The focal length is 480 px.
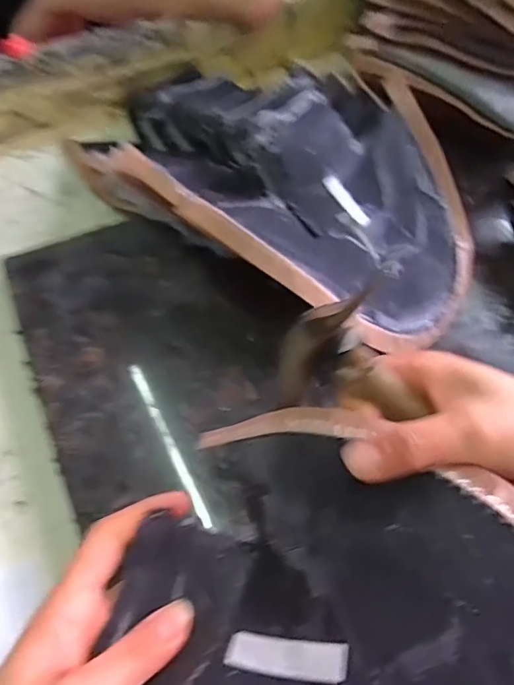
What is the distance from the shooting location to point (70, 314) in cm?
39.3

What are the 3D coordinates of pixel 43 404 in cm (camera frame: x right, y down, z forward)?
(-16.2, 4.7, 36.5)

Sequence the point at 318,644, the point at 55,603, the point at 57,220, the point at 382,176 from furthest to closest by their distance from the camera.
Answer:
the point at 57,220
the point at 382,176
the point at 55,603
the point at 318,644

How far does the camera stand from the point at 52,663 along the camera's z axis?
0.663 ft

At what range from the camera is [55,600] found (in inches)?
8.54

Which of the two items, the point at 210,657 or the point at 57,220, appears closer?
the point at 210,657

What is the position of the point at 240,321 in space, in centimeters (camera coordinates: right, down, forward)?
(-1.4, -1.8, 40.1)

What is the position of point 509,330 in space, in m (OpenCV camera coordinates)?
(0.215, -0.010, 0.409)

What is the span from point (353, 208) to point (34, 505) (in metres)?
0.33

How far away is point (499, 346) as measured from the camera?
40.3cm

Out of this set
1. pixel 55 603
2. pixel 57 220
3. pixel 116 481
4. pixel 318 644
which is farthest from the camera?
pixel 57 220

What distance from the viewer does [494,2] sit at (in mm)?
388

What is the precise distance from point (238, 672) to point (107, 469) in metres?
0.18

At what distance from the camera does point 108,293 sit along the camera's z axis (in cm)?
40.7

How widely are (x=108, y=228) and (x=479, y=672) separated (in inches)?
16.09

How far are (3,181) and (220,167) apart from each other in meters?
0.23

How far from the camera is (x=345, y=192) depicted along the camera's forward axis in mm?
388

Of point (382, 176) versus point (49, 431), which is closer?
point (49, 431)

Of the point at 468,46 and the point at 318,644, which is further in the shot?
the point at 468,46

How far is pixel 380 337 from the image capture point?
0.35 metres

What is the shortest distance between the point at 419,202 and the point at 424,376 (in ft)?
0.73

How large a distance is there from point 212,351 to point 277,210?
0.12 m

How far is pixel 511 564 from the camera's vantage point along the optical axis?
7.38 inches
